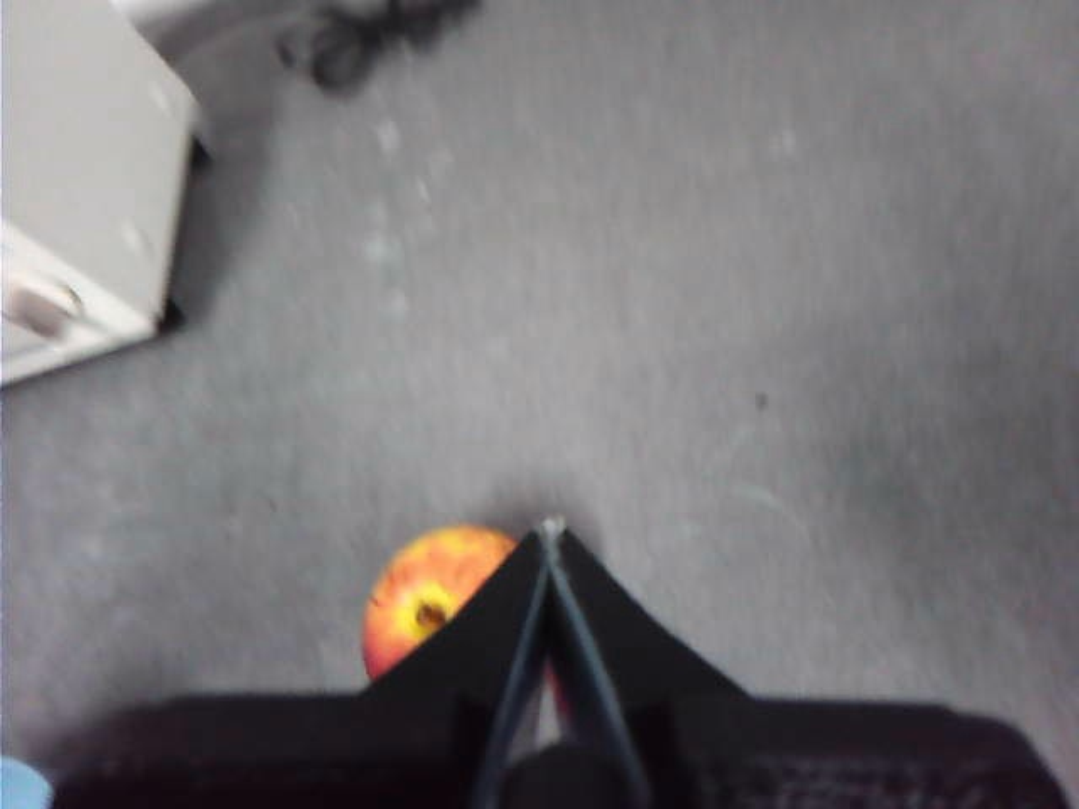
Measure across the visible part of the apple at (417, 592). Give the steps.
Physical size ≈ 6.3 cm
Edge pixels: (363, 650), (479, 526)
Apparent size = √((479 − 363)² + (650 − 526)²) = 170 px
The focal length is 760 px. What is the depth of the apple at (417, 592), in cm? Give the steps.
Depth = focal length × physical size ÷ apparent size = 760 × 6.3 ÷ 170 = 28.2 cm
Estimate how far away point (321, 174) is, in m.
0.495
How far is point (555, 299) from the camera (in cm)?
39.6
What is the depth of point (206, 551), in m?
0.393
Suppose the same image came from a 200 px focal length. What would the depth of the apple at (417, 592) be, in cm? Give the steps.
Depth = focal length × physical size ÷ apparent size = 200 × 6.3 ÷ 170 = 7.4 cm
